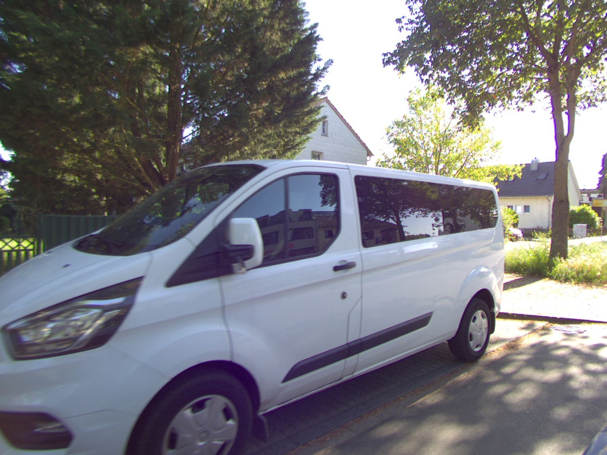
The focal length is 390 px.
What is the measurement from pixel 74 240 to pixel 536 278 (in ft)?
31.0

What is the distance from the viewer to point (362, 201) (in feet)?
10.0

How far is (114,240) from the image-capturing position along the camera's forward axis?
2.61m

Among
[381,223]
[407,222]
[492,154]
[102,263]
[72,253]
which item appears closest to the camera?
[102,263]

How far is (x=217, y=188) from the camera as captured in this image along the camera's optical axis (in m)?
2.50

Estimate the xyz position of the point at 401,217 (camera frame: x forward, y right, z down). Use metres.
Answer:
(3.32, 0.83, -0.08)

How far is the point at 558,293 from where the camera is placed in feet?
24.7

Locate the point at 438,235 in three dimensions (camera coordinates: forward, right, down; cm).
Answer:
(373, 129, 7)

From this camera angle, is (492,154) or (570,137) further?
(492,154)

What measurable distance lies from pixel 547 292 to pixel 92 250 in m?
7.84

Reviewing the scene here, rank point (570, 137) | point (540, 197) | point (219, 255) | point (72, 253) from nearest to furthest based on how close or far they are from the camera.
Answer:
point (72, 253), point (219, 255), point (570, 137), point (540, 197)

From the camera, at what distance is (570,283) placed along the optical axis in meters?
8.53

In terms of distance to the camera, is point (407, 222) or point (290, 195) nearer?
point (290, 195)

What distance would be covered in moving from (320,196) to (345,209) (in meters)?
0.32

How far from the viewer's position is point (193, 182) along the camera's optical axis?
2.86 metres

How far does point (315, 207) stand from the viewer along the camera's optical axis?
10.7 feet

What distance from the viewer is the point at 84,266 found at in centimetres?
222

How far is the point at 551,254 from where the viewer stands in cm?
1076

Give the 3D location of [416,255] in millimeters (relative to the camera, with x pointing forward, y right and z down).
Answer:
(3462, 999, 235)

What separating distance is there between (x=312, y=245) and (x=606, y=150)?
69084 mm

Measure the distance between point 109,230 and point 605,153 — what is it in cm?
7024

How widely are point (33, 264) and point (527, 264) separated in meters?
11.0

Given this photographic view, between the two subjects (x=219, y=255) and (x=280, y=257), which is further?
(x=219, y=255)
